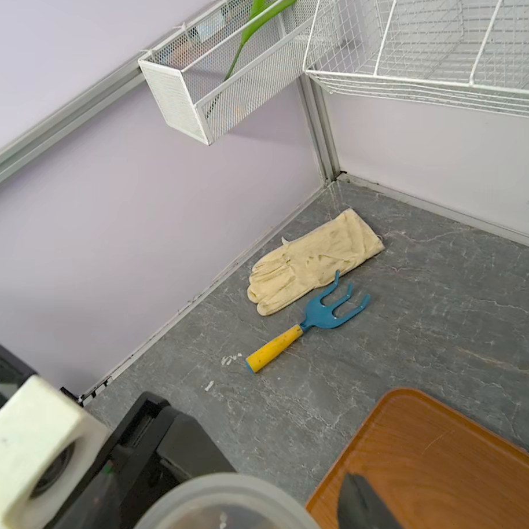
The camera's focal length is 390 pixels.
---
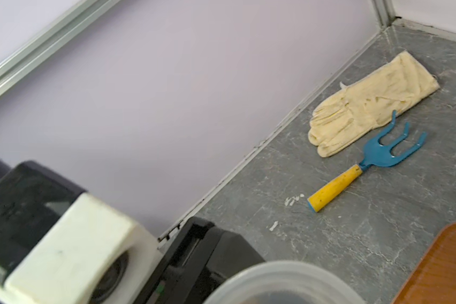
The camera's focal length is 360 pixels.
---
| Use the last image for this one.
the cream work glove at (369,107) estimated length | 24.7 cm |
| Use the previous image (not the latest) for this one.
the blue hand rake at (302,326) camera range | 62.9 cm |
